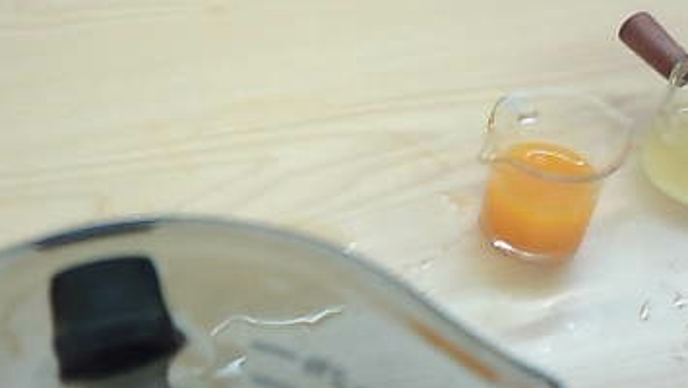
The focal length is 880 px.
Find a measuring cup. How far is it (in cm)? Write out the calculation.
Pixel: (555, 142)
Endpoints: (482, 152), (598, 191)
Size in pixels = √((598 - 482)² + (191 - 152)²) = 122 px
Actual size ≈ 5.8 cm
Depth = focal length × actual size / size in pixels = 880 × 5.8 / 122 = 41.8 cm
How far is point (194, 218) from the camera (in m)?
0.44
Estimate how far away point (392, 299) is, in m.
0.41
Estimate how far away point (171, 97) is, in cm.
50.1
